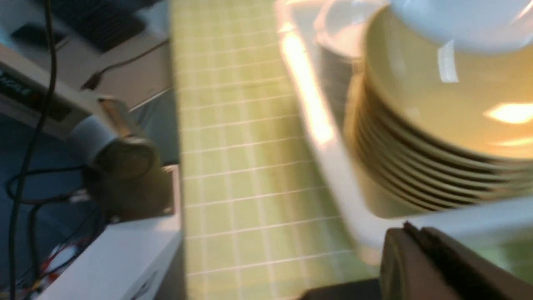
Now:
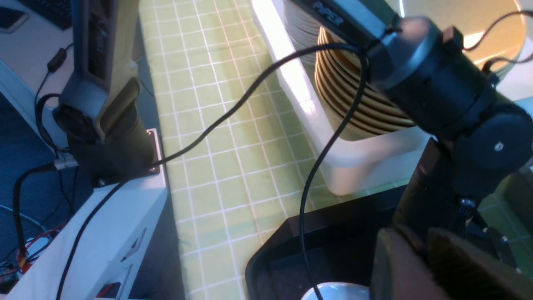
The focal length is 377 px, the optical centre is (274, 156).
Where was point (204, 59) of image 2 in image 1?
[232, 97]
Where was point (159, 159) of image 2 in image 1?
[176, 199]
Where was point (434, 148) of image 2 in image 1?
moved
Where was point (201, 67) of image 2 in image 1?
[229, 105]
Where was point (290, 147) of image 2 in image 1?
[315, 200]
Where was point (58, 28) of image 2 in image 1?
[96, 52]
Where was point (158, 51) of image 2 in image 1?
[187, 85]
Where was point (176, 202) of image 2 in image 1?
[188, 251]
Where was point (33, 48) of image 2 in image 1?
[69, 70]
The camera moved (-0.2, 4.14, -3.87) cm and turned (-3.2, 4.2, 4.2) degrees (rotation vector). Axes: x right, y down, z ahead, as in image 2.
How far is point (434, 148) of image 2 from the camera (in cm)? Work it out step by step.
Match in image 1: it moved, so can't triangulate
Estimated depth ≈ 30.6 cm
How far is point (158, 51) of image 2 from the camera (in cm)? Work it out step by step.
Match in image 1: (187, 85)
Lens distortion: small
Corrected for the turn = (187, 85) rotated by (3.2, -4.2, -4.2) degrees = (150, 69)
Disparity in y = 69 − 51 = 18 px
Pixels from centre = 69 − 156 = -87 px
Depth = (focal length × move down − pixels from centre × move ahead) ÷ disparity = (377 × 4.14 − (-87) × (-3.87)) ÷ 18 = (1560.78 − 336.69) ÷ 18 = 1224.09 ÷ 18 = 68.0 cm
